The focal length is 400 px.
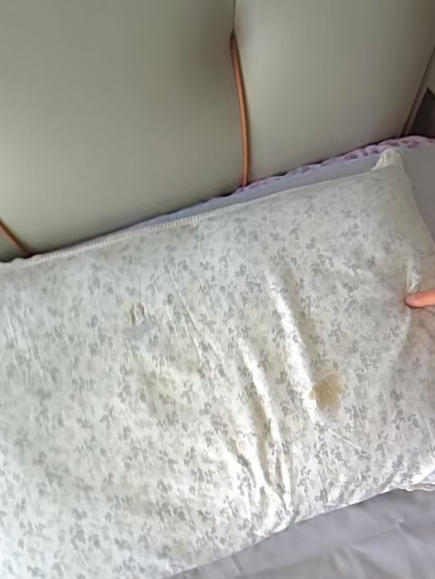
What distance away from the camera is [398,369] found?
45.6 cm

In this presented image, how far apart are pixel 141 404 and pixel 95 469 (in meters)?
0.092

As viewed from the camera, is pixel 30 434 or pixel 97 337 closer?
pixel 30 434

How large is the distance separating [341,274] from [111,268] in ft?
0.984

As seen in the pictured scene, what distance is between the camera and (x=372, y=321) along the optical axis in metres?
0.492

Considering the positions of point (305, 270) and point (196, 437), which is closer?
point (196, 437)

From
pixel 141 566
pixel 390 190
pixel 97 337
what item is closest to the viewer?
pixel 141 566

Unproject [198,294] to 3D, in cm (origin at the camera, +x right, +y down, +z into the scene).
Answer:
(-2.2, 1.9, 52.8)

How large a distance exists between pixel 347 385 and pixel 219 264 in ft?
0.740

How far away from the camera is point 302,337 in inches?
18.82

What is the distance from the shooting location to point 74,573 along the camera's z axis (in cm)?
38.7

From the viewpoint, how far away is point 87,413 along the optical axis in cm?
46.5

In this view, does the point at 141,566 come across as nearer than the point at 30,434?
Yes

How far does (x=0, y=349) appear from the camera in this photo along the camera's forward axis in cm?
50.5

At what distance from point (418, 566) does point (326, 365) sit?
270 millimetres

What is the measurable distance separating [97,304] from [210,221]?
7.69 inches

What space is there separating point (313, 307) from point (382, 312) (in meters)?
0.088

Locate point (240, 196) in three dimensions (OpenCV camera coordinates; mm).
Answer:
(40, -119, 658)

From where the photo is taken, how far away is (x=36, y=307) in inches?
20.93

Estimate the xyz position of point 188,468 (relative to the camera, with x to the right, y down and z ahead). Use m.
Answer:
(-0.034, 0.213, 0.427)

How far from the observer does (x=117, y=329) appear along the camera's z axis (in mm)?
515

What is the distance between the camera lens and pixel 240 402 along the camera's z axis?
1.489ft

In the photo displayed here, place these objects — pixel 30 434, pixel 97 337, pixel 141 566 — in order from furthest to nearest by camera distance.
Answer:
pixel 97 337 → pixel 30 434 → pixel 141 566
